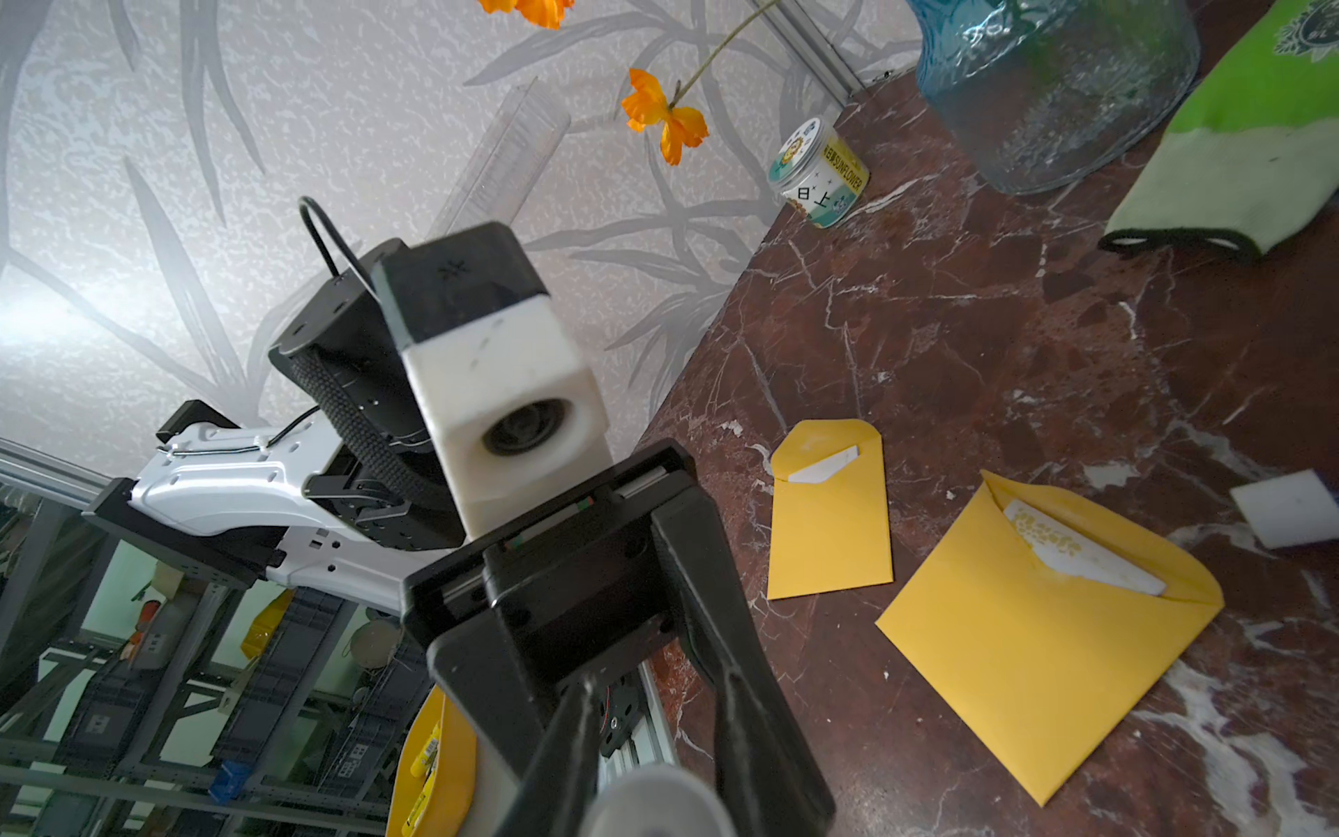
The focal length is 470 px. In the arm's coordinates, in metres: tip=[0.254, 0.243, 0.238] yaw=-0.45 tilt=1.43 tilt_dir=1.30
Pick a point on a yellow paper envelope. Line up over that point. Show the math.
Yellow paper envelope: pixel (1039, 649)
Where the gripper would land: below the picture
Offset right in the picture: about 0.013 m
Offset up in the picture: about 0.074 m
Picture right, in the arm's axes = (cos(yaw), sin(yaw)) = (cos(-0.45), sin(-0.45)) = (0.900, -0.435)
Picture up, in the arm's axes = (-sin(yaw), cos(yaw)) = (0.435, 0.900)
Move = offset right * picture right + offset up * picture up = 0.013 * (0.900, -0.435) + 0.074 * (0.435, 0.900) = (0.044, 0.061) m
Goal = tip + move = (0.254, 0.243) + (0.044, 0.061) = (0.298, 0.304) m
Distance to move = sqrt(0.044^2 + 0.061^2) = 0.075 m
Lined up before moving (within 0.02 m)? 0.075 >= 0.02, so no
